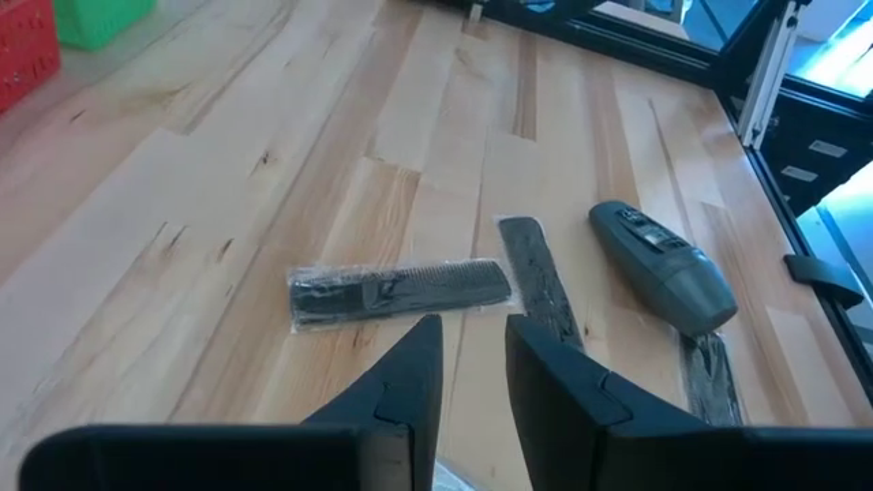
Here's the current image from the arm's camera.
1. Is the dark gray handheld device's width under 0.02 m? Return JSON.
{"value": false}
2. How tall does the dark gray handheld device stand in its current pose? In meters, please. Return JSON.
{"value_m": 0.043}
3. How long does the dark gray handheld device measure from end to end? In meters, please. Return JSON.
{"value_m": 0.108}
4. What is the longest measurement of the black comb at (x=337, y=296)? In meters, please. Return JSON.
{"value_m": 0.128}
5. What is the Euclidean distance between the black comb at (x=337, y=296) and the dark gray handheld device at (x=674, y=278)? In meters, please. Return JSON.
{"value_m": 0.196}
